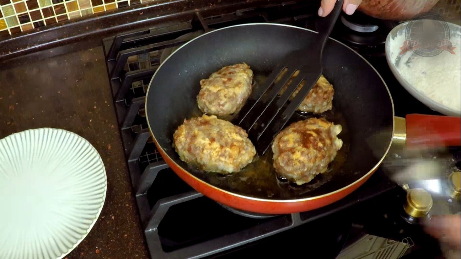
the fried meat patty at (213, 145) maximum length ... 93 mm
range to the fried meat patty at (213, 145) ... 636 mm
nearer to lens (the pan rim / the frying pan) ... the pan rim
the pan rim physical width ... 247 mm
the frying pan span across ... 302 mm
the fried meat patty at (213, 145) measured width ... 60 mm
